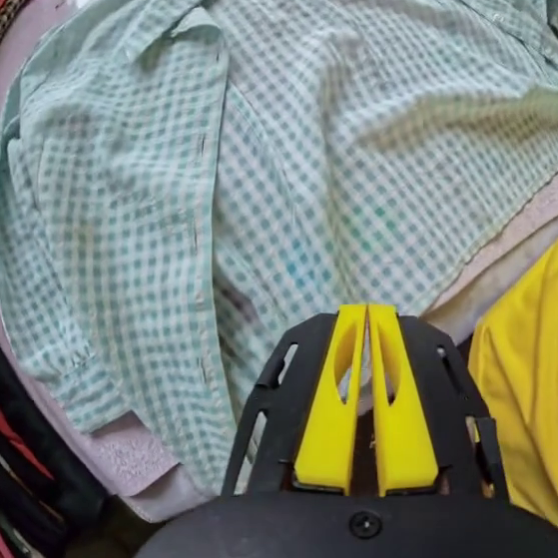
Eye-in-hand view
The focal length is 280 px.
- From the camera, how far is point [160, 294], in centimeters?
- 20.7cm
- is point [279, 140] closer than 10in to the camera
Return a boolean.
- True
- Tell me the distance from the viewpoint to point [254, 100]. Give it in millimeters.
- 202mm
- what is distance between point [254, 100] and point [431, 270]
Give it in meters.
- 0.190m
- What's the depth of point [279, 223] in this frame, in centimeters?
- 19.9cm
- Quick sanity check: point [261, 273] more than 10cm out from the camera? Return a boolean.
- True
